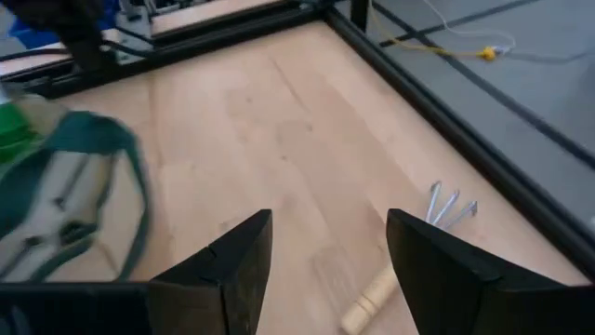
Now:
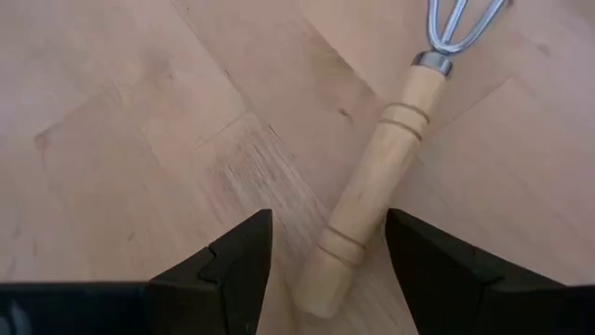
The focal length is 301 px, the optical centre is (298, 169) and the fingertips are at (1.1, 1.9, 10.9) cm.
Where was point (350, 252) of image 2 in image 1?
[370, 308]
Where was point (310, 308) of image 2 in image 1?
[345, 323]
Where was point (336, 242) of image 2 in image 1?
[365, 302]
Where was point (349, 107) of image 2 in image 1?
[383, 245]
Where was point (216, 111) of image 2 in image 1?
[316, 232]
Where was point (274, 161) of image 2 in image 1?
[342, 263]
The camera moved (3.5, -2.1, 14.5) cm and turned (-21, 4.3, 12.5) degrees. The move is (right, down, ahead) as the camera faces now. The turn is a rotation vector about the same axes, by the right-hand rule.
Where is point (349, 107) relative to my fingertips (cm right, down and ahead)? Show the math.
Match in image 1: (383, 245)
Lens distortion: small, but the shift is too small to rely on once the turn is undone
Estimated depth ≈ 13.5 cm
Right of the camera = (x - centre x) × depth / focal length = (349 - 298) × 13.5 / 301 = 2.3 cm
Down from the camera = (y - centre y) × depth / focal length = (107 - 169) × 13.5 / 301 = -2.8 cm
From the fingertips = (right, down, depth) - fingertips = (2.3, -2.8, 13.5) - (1.1, 1.9, 10.9) = (1.2, -4.7, 2.6) cm
If I closed now, would that point be between the fingertips? no
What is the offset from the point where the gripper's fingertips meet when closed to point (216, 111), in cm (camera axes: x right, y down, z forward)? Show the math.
Match in image 1: (316, 232)
Lens distortion: small
Corrected for the turn = (316, 232) rotated by (21, -4.3, -12.5) degrees = (294, 118)
Disparity in x = 294 - 216 = 78 px
Pixels from centre = 294 - 298 = -4 px
Depth = (focal length × move right - pixels from centre × move ahead) / disparity = (301 × 3.5 - (-4) × 14.5) / 78 = (1053.5 - (-58)) / 78 = 1111.5 / 78 = 14.2 cm
Right of the camera = (x - centre x) × depth / focal length = (216 - 298) × 14.2 / 301 = -3.9 cm
Down from the camera = (y - centre y) × depth / focal length = (111 - 169) × 14.2 / 301 = -2.7 cm
From the fingertips = (right, down, depth) - fingertips = (-3.9, -2.7, 14.2) - (1.1, 1.9, 10.9) = (-5.0, -4.6, 3.3) cm
If I closed now, would that point be between the fingertips? no
